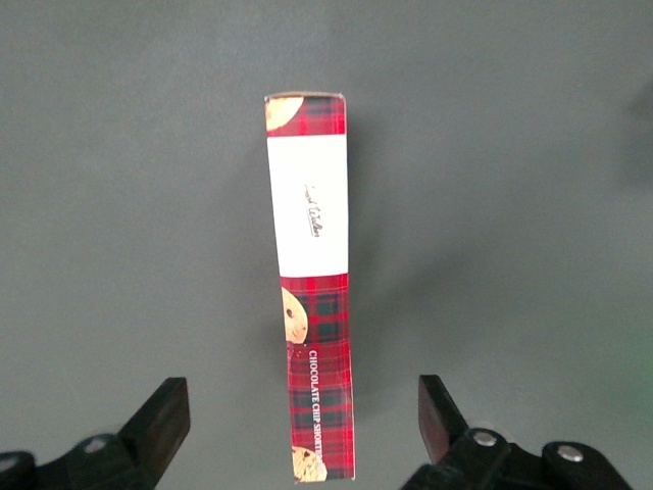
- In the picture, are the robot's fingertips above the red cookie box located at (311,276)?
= no
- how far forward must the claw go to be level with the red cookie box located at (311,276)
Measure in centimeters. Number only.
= 6.4
